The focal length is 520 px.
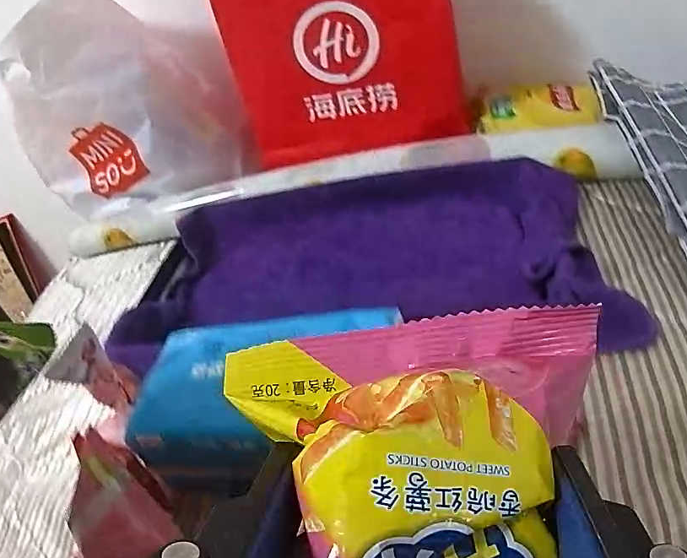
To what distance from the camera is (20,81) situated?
44.4 centimetres

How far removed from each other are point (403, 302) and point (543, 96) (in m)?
0.31

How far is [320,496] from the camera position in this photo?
88 millimetres

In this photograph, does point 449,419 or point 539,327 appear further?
point 539,327

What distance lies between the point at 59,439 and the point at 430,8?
48.2cm

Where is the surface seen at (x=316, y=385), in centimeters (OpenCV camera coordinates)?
(-0.7, 2.5, 12.2)

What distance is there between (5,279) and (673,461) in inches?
40.51

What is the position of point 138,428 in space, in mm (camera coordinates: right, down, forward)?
(-116, 80, 266)

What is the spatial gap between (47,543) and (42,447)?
0.317 ft

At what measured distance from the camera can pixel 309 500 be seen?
0.09m

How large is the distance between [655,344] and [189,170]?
48.1cm

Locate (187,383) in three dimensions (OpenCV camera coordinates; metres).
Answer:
(-0.089, 0.057, 0.280)

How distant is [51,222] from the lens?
2.682 feet

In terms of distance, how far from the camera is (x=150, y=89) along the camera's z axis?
49.8 centimetres

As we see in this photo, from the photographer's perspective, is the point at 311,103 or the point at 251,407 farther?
the point at 311,103

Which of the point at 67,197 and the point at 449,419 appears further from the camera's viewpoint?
the point at 67,197

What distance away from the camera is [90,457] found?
238 mm

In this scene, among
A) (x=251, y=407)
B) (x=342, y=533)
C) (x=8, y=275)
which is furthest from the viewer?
(x=8, y=275)

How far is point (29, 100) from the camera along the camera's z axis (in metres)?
0.47

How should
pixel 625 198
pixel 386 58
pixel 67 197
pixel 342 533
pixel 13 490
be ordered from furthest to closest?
pixel 67 197
pixel 386 58
pixel 625 198
pixel 13 490
pixel 342 533

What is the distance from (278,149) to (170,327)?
23.8 centimetres

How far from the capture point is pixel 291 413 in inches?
4.69

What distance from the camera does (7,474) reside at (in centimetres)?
34.5
